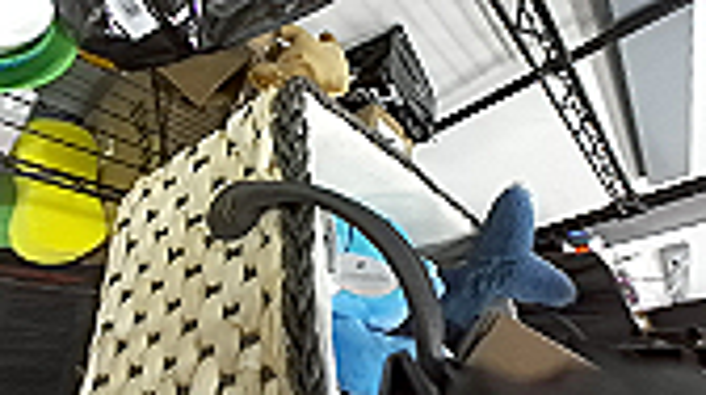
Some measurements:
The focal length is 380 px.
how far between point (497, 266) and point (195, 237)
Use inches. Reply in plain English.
That's roughly 13.3 inches.
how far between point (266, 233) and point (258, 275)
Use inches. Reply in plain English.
That's roughly 0.8 inches.
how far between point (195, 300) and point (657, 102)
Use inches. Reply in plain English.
That's roughly 45.9 inches.
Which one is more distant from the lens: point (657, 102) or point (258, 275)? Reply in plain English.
Point (657, 102) sits farther back.
